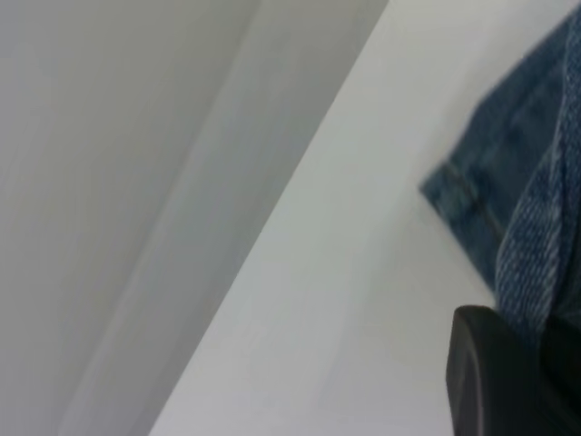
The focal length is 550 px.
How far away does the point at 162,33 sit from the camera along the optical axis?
0.313 metres

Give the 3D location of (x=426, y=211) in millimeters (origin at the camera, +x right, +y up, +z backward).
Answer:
(60, 6, -258)

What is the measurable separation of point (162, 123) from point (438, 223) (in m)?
0.176

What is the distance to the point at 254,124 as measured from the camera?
341 mm

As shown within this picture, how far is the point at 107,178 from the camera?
0.332 m

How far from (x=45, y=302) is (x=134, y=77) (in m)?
0.161

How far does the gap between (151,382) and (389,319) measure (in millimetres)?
172

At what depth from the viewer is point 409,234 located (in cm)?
26.0

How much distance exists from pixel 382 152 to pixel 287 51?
10.0 cm

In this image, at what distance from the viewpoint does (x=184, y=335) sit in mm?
346

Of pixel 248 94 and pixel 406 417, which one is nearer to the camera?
pixel 406 417

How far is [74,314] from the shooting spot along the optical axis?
1.240 feet

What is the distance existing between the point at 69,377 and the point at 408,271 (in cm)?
26.3

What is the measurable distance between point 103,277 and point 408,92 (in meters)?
0.227

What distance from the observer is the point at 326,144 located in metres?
0.304

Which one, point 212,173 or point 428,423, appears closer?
point 428,423

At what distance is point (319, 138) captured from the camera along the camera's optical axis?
1.013 ft

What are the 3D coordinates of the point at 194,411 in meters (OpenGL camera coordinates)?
(-0.058, -0.107, -0.320)

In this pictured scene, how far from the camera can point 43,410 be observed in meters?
0.396

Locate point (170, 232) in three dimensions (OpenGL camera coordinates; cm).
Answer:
(-8.2, -0.5, -36.1)

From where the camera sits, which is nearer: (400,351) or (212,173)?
(400,351)
